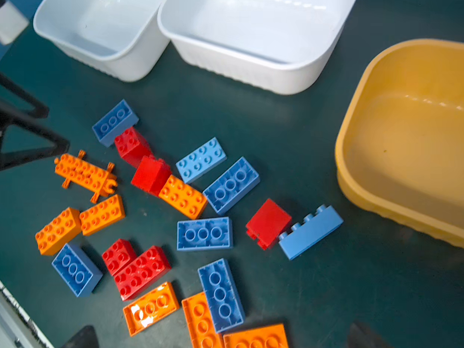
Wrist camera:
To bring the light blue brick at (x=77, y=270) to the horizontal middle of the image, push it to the right.
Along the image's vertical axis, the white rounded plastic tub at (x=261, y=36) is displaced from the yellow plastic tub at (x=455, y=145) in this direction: up.
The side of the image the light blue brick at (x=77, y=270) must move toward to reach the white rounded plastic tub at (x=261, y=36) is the right.
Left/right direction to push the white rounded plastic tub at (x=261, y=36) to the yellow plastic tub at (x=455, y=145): right.
